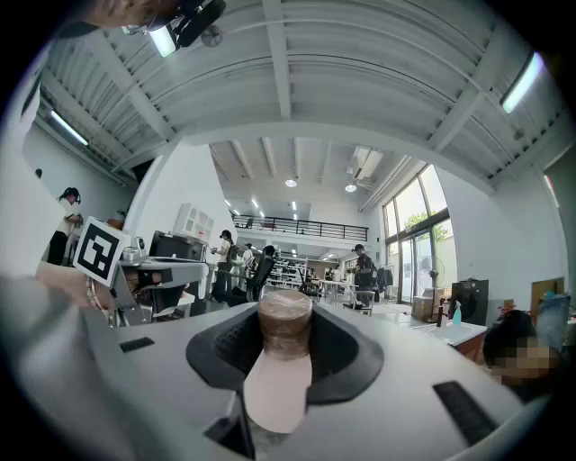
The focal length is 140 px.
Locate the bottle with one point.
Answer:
(283, 365)

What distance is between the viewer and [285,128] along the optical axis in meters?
1.35

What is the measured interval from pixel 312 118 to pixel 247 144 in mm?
5482

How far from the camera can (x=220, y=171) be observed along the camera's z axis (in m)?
7.14

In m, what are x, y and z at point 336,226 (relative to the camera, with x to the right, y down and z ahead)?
(2.589, -0.351, 7.156)

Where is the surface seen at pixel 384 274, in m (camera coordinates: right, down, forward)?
(4.009, 1.725, 4.840)

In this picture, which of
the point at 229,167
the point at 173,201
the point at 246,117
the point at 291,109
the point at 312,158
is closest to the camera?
the point at 291,109

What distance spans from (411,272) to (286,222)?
616.2 cm

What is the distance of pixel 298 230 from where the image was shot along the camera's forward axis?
285.31 inches

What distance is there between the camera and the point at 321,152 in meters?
5.53

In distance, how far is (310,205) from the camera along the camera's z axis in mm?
7542

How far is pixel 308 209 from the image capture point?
7578 mm

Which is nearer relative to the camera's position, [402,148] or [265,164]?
[402,148]

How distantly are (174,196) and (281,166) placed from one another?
18.461 ft

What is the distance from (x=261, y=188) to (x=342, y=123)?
6.74 metres

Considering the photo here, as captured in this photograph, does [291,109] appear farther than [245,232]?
No

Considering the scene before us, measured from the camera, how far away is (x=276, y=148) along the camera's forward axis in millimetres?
5640

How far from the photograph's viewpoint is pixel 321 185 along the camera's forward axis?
757.2cm
